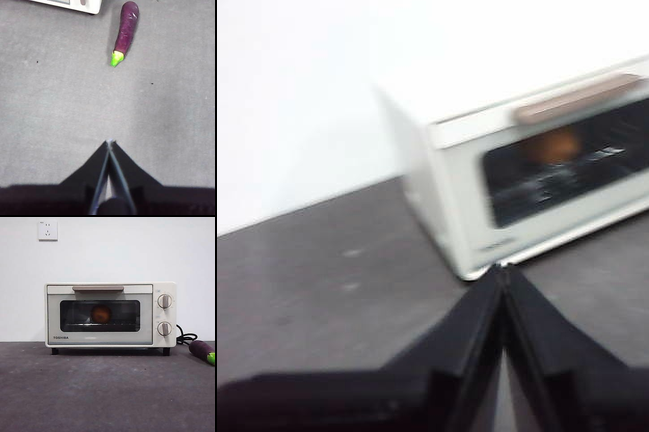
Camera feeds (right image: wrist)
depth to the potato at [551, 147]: 0.461 meters
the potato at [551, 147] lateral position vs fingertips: 0.048 meters right
